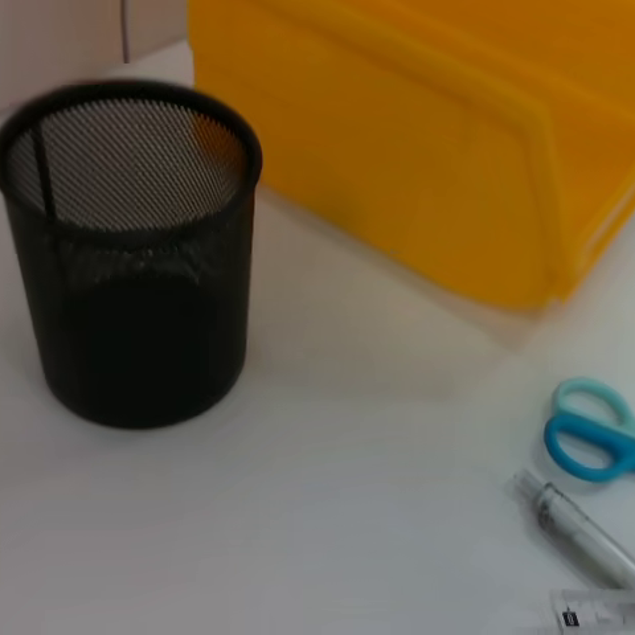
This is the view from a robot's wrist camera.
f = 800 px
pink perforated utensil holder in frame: no
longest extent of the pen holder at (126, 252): 13cm
